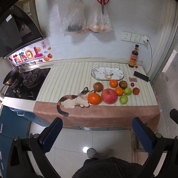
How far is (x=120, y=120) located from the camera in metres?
0.49

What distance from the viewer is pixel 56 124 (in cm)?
9.4

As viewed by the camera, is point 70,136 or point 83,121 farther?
point 70,136

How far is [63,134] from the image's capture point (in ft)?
3.58

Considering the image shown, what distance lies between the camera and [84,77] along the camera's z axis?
68.8 centimetres

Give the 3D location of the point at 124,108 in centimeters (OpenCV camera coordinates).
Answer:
(22.4, 12.4, 49.6)

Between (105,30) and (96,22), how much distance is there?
9.5 centimetres

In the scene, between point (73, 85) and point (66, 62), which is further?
point (66, 62)

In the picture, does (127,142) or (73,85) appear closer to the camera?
(73,85)

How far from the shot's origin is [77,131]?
1.11 meters

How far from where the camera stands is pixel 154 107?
468 millimetres

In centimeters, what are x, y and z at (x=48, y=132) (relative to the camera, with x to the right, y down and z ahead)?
(-4.7, 4.7, 7.6)

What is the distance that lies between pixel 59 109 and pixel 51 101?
10.7 cm

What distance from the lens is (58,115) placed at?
0.51 meters

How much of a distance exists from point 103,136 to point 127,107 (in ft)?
2.52

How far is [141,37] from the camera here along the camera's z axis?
52.1 centimetres

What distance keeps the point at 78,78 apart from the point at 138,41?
0.62 metres

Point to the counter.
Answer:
(68, 80)
